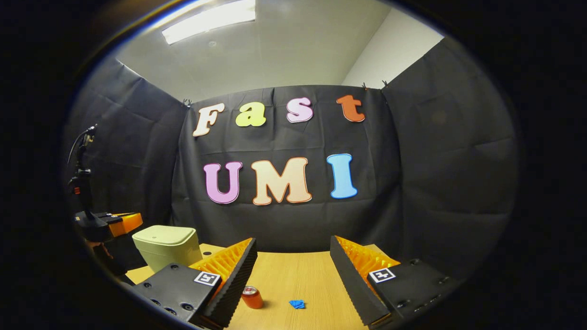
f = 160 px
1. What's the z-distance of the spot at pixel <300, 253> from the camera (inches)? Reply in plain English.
The camera is 30.6 in from the spot at pixel <300, 253>.
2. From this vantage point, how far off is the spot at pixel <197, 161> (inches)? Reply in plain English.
Roughly 38.9 in from the viewpoint.
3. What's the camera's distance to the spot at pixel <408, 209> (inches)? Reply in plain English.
Estimated at 29.5 in.
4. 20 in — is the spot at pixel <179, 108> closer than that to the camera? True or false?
False.
